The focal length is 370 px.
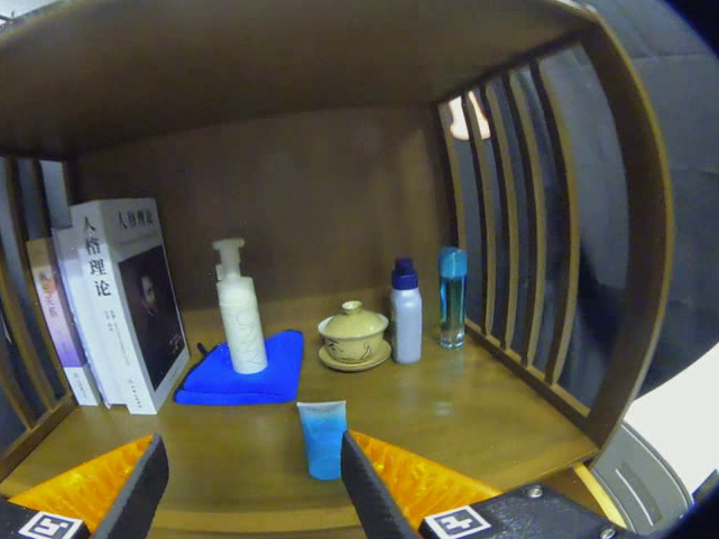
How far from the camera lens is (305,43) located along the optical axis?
0.765 ft

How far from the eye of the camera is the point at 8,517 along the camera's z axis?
0.035m

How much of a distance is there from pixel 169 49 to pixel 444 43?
0.721 ft

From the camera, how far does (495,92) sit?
32.8 centimetres

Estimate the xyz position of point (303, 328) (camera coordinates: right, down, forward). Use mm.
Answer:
(-78, 97, 515)

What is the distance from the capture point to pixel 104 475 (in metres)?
0.081

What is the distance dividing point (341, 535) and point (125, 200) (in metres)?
0.412

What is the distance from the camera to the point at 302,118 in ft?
1.482

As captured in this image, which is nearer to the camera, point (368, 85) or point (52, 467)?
point (52, 467)

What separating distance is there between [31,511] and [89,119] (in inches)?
15.07

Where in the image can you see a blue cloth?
(246, 390)

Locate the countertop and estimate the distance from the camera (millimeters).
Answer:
[475,417], 309 millimeters

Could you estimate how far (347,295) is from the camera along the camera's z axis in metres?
0.519

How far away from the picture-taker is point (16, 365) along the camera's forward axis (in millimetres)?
230

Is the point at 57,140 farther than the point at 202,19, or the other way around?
the point at 57,140

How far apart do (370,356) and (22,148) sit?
0.494 metres

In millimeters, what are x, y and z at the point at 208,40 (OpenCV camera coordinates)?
(-88, -187, 194)

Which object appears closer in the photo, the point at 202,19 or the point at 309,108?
the point at 202,19

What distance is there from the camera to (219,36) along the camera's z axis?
19.2 cm
